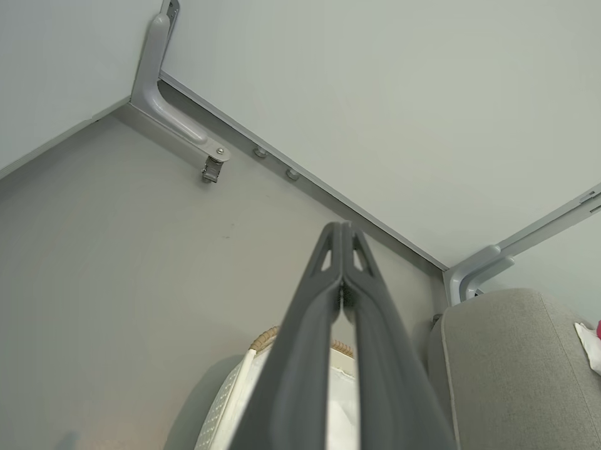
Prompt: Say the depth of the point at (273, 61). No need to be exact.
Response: Depth: 27 in.

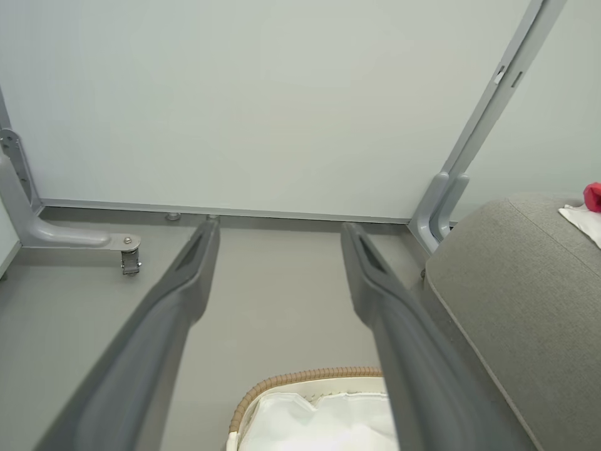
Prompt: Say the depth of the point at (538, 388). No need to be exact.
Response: Depth: 17 in.

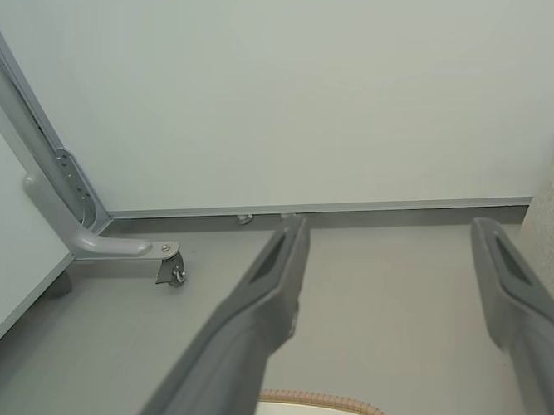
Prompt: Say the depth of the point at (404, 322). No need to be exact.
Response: Depth: 26 in.

